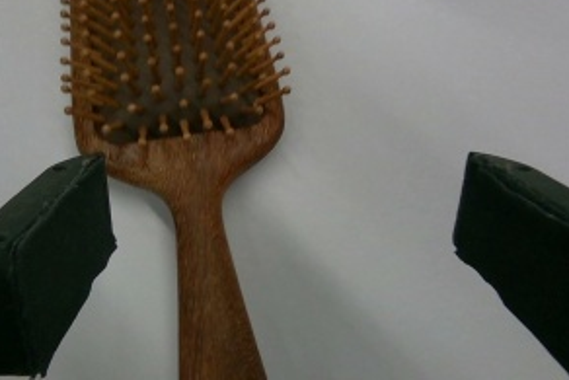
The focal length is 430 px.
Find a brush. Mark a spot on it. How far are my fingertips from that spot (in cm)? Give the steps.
Where the fingertips would meet: at (278, 170), depth ~ 11.2 cm
Brush: at (172, 76), depth ~ 17.1 cm
Ahead = object depth - fingertip depth = 17.1 - 11.2 = 5.9 cm
Right of the fingertips ~ -3.8 cm
Down from the fingertips ~ -3.4 cm
Straight-line distance = sqrt(ahead**2 + right**2 + down**2) = sqrt(5.9**2 + (-3.8)**2 + (-3.4)**2) = 7.8 cm
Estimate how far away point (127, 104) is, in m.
0.167
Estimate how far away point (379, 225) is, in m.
0.167
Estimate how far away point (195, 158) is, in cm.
16.1
